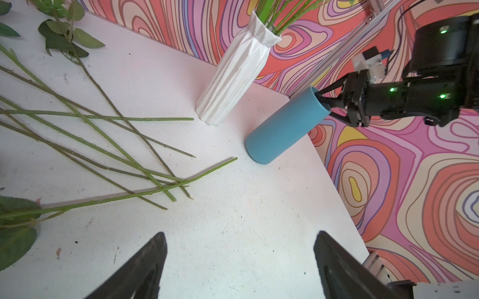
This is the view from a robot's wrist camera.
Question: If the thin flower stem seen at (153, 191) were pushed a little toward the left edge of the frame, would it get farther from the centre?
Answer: Yes.

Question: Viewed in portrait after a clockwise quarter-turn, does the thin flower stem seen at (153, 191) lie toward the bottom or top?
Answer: Top.

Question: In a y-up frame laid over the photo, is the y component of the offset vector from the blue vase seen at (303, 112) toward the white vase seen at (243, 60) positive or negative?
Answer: Positive.

